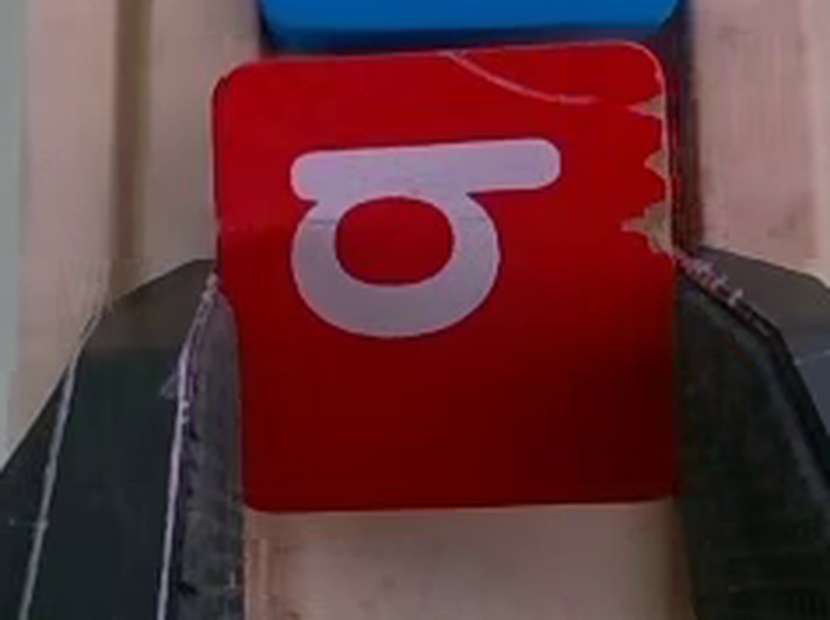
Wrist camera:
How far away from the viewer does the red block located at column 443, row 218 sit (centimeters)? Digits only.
9.3
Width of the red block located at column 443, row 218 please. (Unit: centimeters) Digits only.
3.0
